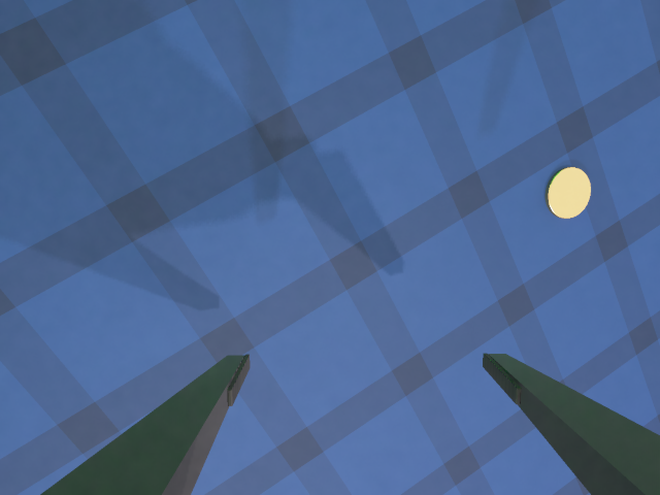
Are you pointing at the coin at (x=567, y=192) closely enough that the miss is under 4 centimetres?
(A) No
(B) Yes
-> A
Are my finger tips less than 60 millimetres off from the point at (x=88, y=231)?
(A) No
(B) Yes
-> A
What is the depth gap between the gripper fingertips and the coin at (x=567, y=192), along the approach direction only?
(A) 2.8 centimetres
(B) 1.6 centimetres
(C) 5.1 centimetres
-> C
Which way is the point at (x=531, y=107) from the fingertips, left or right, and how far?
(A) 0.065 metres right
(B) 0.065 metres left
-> A
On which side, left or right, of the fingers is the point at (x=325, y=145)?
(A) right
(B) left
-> B
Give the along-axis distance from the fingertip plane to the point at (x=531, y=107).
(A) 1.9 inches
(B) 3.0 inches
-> A
